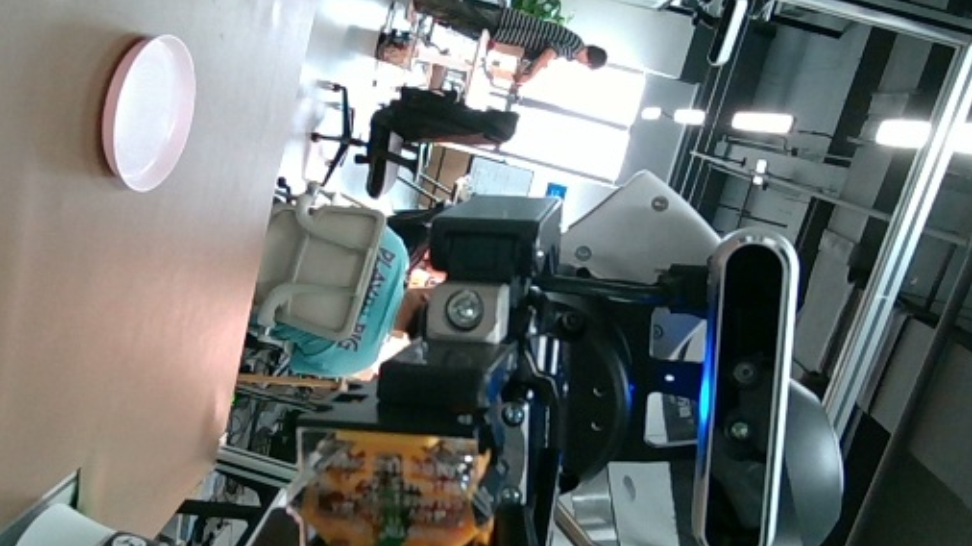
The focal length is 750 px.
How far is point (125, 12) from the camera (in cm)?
76.5
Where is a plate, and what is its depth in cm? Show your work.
Position in the image: (152, 93)
Edge pixels: (132, 190), (163, 35)
Span in pixels = sqrt((163 - 132)^2 + (190 - 35)^2) = 158 px
Physical span: about 18.1 cm
Distance from the camera = focal length * physical span / span in pixels = 750 * 18.1 / 158 = 85.9 cm
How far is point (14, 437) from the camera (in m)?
0.778
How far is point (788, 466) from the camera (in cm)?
35.6
